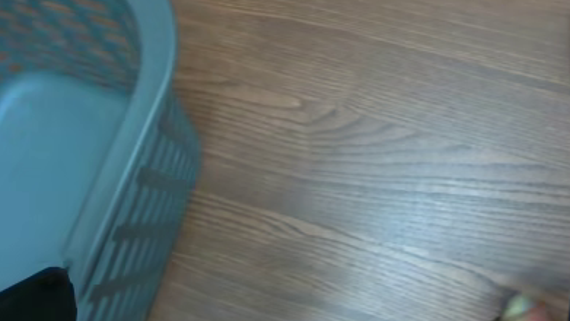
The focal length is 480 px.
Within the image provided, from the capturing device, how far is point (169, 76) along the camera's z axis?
23.2 centimetres

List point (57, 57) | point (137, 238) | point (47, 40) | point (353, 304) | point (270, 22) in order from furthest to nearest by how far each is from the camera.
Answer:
point (270, 22) → point (353, 304) → point (57, 57) → point (47, 40) → point (137, 238)

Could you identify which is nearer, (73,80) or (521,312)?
(521,312)

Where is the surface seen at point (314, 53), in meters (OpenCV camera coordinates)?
(0.033, -0.120, 0.523)

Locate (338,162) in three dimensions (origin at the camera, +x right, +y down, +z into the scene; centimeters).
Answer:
(5.8, 0.2, 50.2)

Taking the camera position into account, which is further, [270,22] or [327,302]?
[270,22]

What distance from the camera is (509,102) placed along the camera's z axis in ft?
1.632

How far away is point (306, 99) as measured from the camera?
0.515 m

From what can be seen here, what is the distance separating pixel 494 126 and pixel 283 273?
27.2 cm

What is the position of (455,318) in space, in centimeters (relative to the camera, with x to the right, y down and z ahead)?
(16.9, 15.6, 46.9)

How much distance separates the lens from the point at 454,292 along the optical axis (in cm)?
47.3

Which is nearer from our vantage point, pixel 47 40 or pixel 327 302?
pixel 47 40

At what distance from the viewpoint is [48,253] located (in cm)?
48.6

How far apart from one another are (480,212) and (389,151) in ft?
0.367

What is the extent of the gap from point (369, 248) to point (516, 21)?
0.999ft

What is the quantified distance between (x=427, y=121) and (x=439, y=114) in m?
0.015

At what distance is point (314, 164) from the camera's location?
50.3cm

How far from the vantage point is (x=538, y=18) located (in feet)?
1.673

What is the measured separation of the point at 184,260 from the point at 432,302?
253 mm

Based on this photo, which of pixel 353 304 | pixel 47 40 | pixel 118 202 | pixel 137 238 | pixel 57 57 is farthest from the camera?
pixel 353 304

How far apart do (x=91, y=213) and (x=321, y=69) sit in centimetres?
34.7

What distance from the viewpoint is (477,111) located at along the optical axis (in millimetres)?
499

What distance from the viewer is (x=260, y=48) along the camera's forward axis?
528 millimetres
